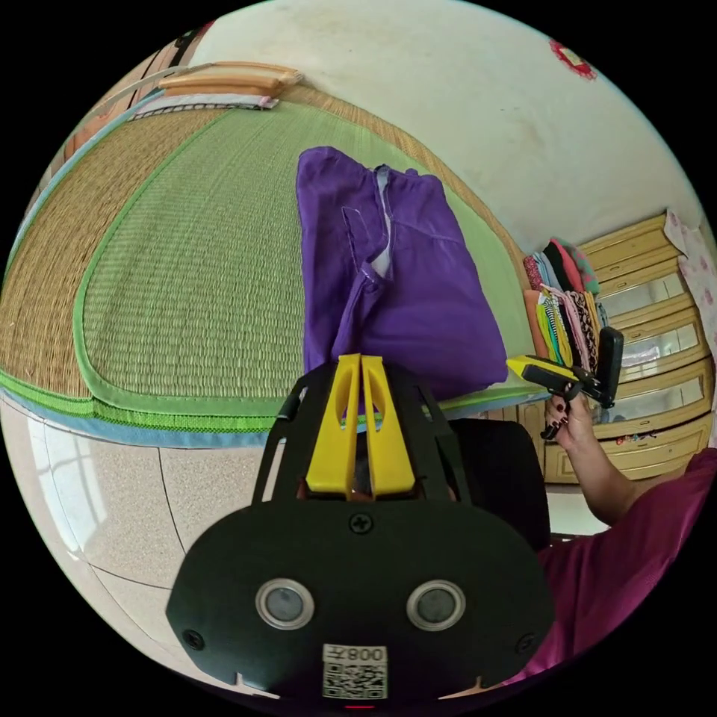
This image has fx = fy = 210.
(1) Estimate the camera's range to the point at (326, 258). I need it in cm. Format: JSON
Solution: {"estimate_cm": 26.2}
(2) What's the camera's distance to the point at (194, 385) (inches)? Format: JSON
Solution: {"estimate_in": 6.7}
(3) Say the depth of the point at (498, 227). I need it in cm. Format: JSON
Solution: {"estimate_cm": 114.3}
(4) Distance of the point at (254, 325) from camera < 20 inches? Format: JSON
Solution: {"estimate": true}
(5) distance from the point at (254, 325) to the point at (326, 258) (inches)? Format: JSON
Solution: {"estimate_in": 5.1}
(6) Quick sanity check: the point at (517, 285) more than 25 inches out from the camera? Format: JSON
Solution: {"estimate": true}
